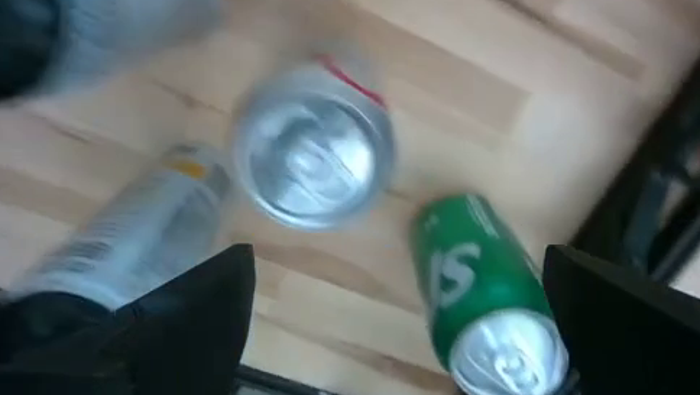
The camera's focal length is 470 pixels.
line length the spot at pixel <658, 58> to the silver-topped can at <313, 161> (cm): 24
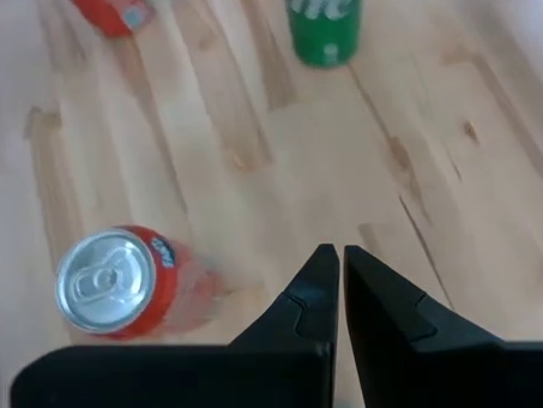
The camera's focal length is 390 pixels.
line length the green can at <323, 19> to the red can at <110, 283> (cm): 24
